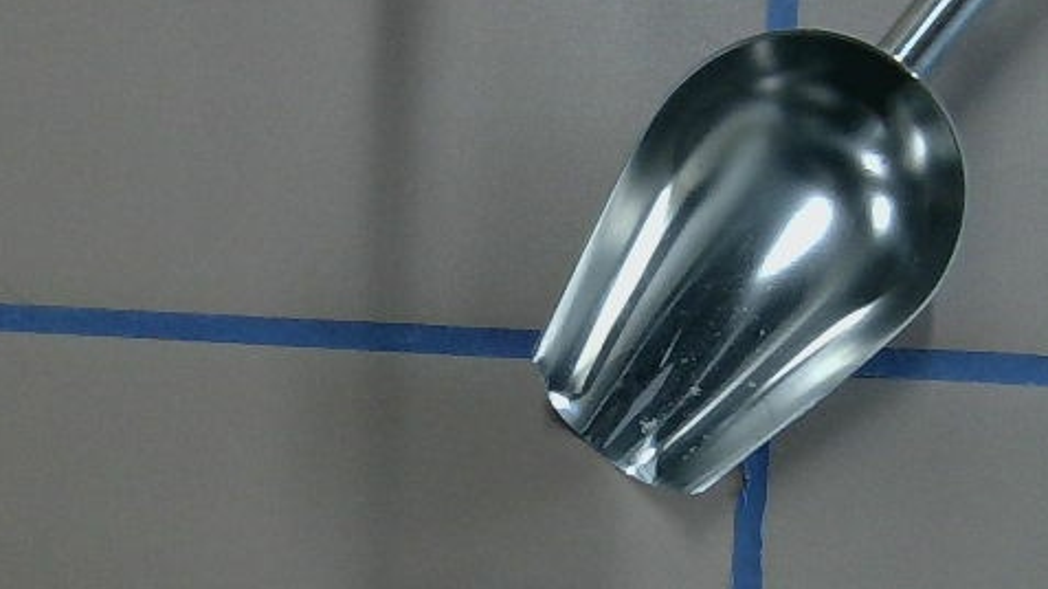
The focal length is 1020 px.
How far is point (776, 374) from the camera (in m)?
0.313
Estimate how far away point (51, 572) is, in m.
0.366
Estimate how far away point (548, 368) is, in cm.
33.1
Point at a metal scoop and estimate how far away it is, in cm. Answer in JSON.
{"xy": [756, 286], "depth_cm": 31.5}
